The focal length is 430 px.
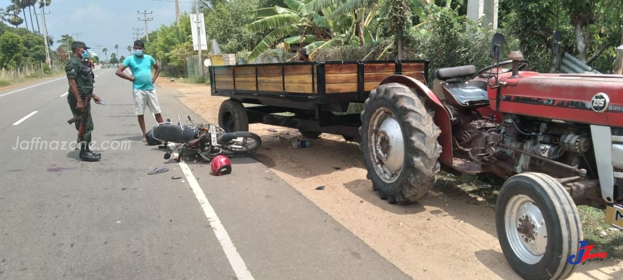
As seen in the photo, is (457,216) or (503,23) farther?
(503,23)

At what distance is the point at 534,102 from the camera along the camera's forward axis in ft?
12.5

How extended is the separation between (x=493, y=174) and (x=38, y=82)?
39001mm

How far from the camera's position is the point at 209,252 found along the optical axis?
3904mm

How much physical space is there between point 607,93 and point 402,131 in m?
2.02

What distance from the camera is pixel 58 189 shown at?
5848mm

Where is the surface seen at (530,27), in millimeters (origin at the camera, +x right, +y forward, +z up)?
(3986, 7879, 2051)

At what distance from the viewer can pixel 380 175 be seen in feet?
17.6

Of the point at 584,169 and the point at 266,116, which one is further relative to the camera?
the point at 266,116

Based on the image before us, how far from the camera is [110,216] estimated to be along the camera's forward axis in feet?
15.8

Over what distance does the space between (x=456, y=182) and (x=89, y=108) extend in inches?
244

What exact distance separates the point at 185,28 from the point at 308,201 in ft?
143

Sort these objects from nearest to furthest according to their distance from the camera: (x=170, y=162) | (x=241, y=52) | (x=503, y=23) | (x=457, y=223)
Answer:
1. (x=457, y=223)
2. (x=170, y=162)
3. (x=503, y=23)
4. (x=241, y=52)

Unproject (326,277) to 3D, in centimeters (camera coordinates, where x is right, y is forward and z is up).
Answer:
(12, 345, -109)

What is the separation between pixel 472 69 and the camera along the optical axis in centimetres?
535

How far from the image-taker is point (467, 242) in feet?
13.3

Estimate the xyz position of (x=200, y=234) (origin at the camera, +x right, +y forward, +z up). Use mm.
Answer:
(-1102, 4305, -940)

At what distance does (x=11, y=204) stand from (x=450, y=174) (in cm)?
571

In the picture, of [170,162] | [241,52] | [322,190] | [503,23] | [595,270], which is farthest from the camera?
[241,52]

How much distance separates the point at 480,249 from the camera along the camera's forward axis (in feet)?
12.8

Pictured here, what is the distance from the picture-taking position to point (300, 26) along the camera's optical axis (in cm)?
1916

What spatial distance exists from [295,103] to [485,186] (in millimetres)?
2999

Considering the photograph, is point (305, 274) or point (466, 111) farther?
point (466, 111)
